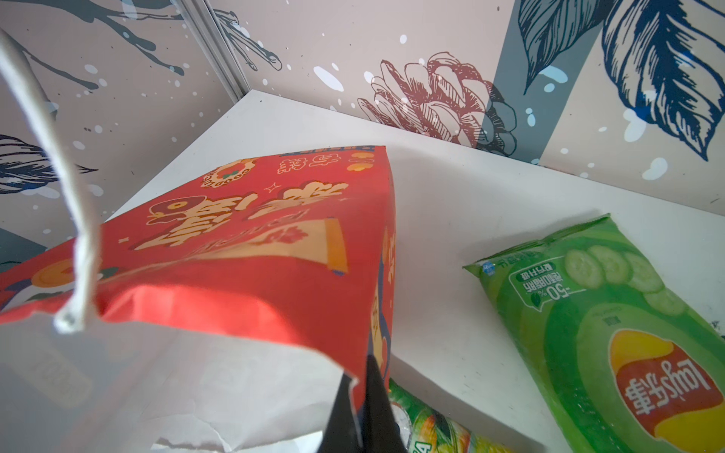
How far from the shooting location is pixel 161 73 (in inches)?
19.39

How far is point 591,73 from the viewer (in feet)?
0.893

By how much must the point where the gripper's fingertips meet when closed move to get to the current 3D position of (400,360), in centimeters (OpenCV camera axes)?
(4.1, 8.2, 16.5)

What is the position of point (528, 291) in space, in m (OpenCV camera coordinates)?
(0.152, 0.059, 0.232)

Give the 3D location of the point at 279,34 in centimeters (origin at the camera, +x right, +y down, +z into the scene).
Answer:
(-14.7, -31.5, 45.4)

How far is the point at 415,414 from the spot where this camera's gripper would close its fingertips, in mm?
159

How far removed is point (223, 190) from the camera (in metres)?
0.229

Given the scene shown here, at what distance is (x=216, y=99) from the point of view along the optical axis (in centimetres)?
59.4

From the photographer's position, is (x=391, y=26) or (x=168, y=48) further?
(x=168, y=48)

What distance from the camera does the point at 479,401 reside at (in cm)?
23.3

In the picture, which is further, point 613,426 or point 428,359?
point 428,359

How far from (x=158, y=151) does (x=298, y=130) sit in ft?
1.026

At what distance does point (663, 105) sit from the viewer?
25.9 centimetres

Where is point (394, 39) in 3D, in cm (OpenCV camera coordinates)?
(4.7, -24.0, 35.6)

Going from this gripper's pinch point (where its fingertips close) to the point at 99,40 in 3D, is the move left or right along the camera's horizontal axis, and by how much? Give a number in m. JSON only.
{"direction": "left", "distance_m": 0.424}

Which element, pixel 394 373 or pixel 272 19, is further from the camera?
pixel 272 19

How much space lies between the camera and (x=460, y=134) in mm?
403

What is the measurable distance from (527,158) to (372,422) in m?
0.410

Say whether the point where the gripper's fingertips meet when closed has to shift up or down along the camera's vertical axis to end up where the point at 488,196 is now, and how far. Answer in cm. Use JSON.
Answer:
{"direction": "up", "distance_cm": 8.3}

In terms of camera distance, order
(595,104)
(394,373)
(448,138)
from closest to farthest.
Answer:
(394,373)
(595,104)
(448,138)

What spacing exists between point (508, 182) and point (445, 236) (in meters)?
0.120

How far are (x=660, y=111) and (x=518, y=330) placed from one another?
0.264 m

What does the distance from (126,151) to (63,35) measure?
0.173m

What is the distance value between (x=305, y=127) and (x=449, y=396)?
1.458ft

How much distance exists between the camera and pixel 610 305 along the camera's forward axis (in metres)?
0.222

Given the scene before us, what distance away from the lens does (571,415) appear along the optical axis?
0.192m

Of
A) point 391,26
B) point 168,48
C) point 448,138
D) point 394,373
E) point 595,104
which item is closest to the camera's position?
point 394,373
